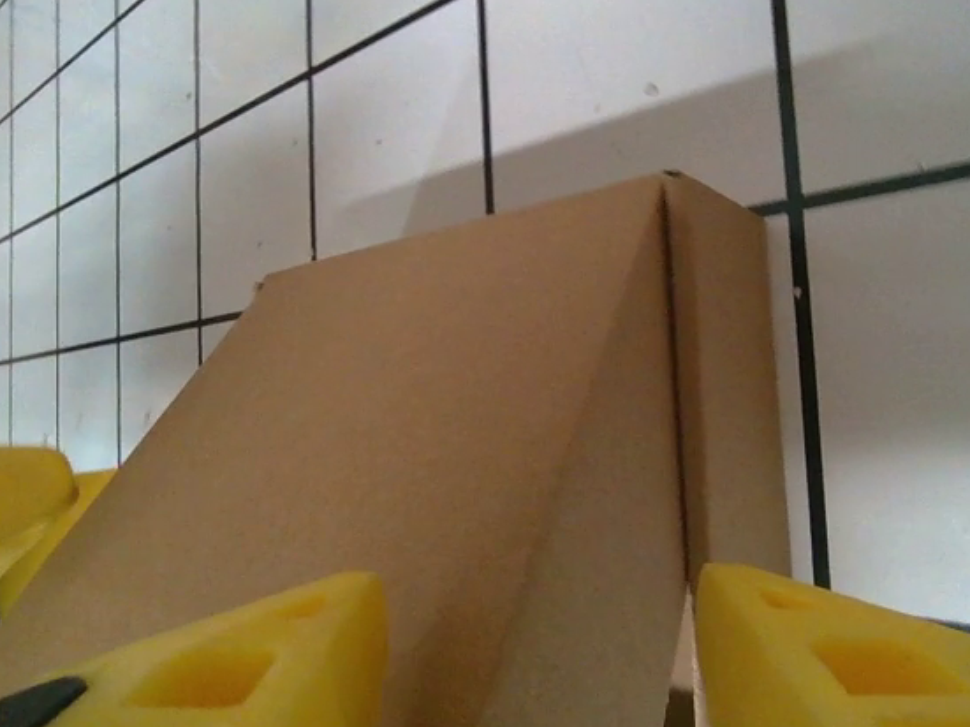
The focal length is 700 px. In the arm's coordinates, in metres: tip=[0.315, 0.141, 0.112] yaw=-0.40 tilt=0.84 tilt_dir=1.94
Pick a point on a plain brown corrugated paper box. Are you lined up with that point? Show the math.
Plain brown corrugated paper box: at (439, 412)
Where the gripper would land, going straight down: (649, 565)
Gap right in the picture: about -0.037 m
Gap up in the picture: about 0.027 m
Picture right, in the arm's axes = (cos(yaw), sin(yaw)) = (cos(-0.40), sin(-0.40)) = (0.921, -0.389)
Picture up, in the arm's axes = (-sin(yaw), cos(yaw)) = (0.389, 0.921)
Move = gap right * picture right + gap up * picture up = -0.037 * (0.921, -0.389) + 0.027 * (0.389, 0.921) = (-0.024, 0.039) m
Target = tip + move = (0.315, 0.141) + (-0.024, 0.039) = (0.291, 0.180) m
Length of the move = sqrt((-0.024)^2 + 0.039^2) = 0.046 m
Lined up (within 0.02 m)? 0.046 >= 0.02, so no
